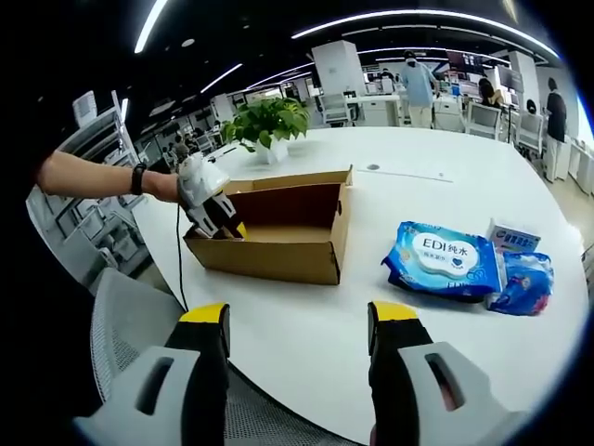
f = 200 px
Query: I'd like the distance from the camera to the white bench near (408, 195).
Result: ~0.40 meters.
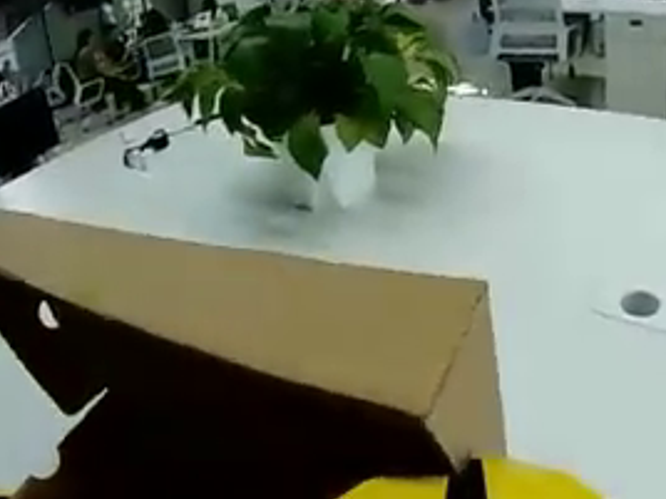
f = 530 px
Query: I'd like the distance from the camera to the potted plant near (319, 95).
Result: ~0.63 meters.
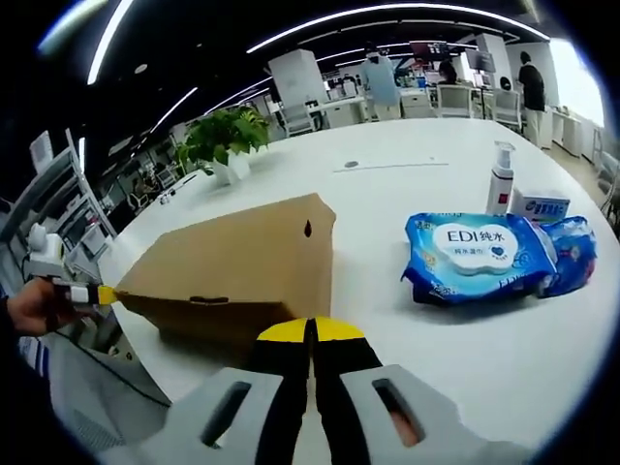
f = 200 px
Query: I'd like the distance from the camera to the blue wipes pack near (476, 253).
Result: ~0.15 meters.
